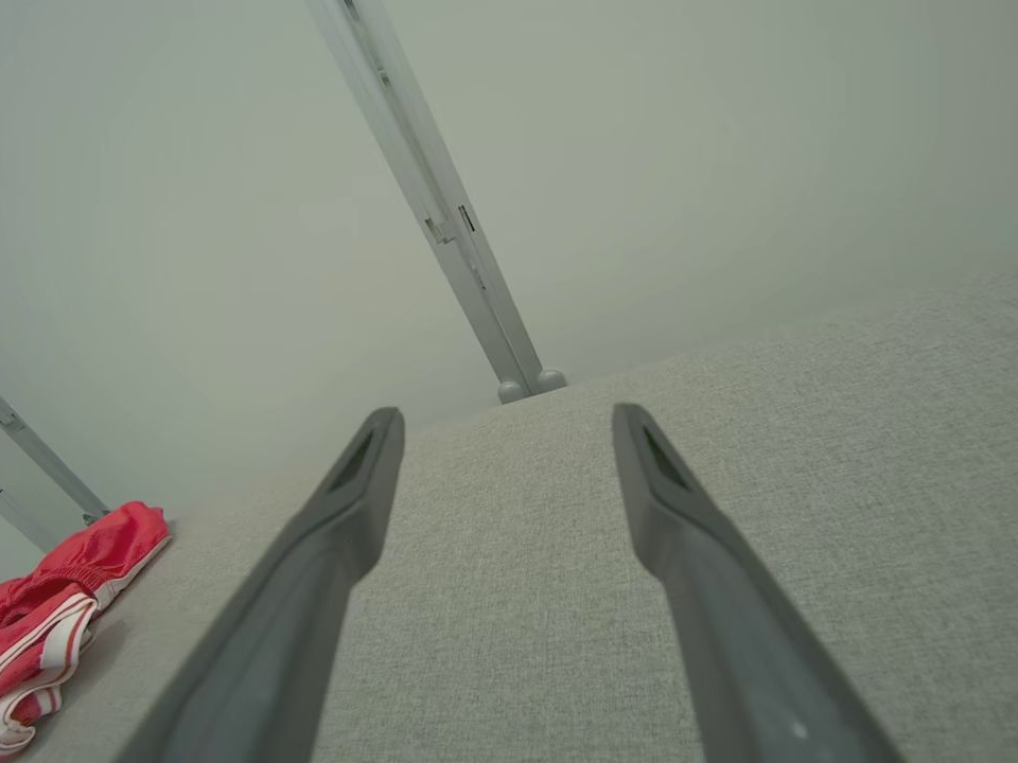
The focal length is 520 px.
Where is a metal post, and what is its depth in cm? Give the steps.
Position in the image: (436, 222)
Edges: (411, 205), (460, 180)
Span in pixels = √((460 - 411)² + (205 - 180)²) = 55 px
Real span ≈ 7.3 cm
Depth = focal length · real span / span in pixels = 520 · 7.3 / 55 = 69.0 cm
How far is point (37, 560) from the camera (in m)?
0.849
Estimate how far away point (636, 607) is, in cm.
24.1
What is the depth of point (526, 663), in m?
0.242
